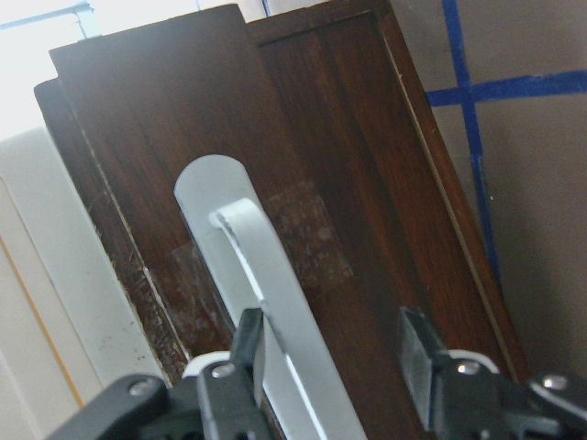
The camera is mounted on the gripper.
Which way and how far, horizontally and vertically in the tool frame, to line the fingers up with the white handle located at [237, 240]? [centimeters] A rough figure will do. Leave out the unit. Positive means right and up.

[-4, 3]

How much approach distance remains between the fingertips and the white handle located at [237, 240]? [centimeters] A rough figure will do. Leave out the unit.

1

